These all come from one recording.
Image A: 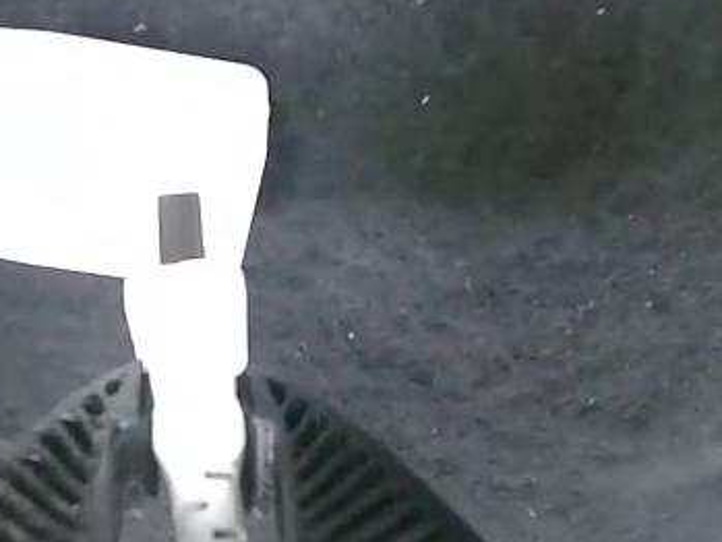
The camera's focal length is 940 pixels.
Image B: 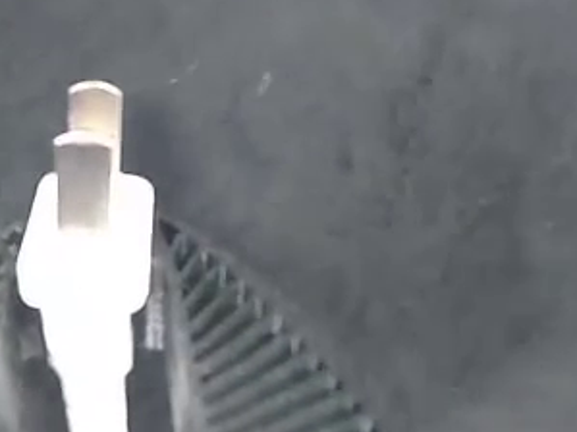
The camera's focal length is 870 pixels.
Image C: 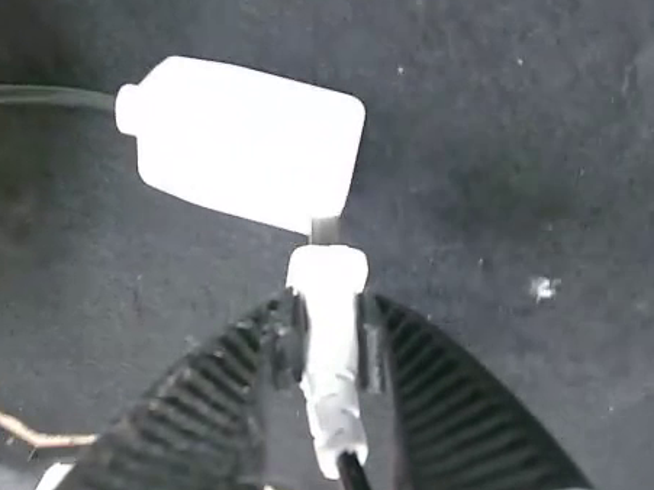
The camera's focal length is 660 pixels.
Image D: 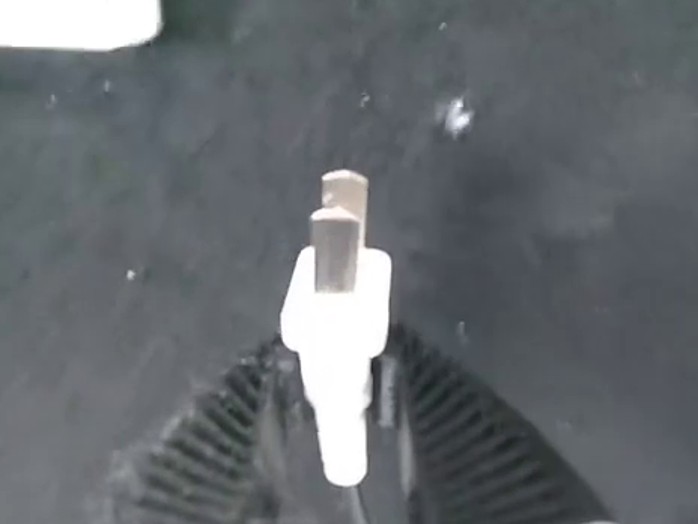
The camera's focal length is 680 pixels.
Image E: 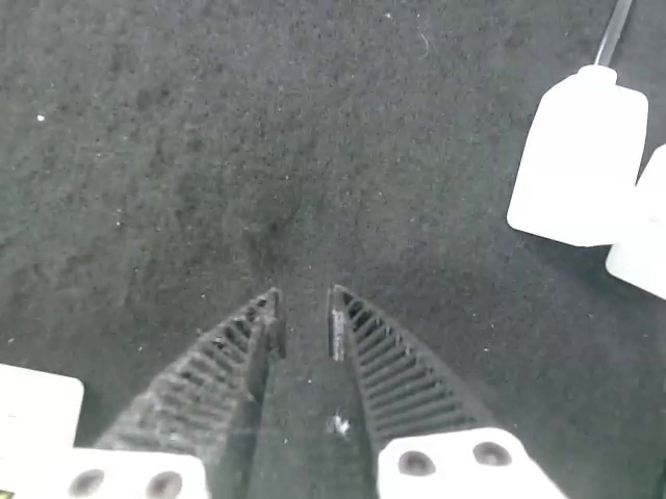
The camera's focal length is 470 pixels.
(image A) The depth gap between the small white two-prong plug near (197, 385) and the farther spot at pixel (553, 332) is five centimetres.
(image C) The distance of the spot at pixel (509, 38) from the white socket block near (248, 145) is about six centimetres.
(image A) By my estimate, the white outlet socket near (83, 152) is thirteen centimetres from the camera.
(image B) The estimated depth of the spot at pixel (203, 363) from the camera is ten centimetres.
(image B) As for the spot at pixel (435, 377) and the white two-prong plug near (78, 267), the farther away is the spot at pixel (435, 377).
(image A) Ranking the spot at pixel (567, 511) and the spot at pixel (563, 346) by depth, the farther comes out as the spot at pixel (567, 511).
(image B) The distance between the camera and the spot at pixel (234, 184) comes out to thirteen centimetres.
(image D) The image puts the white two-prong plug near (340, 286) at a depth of eleven centimetres.
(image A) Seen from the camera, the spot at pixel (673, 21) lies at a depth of thirteen centimetres.
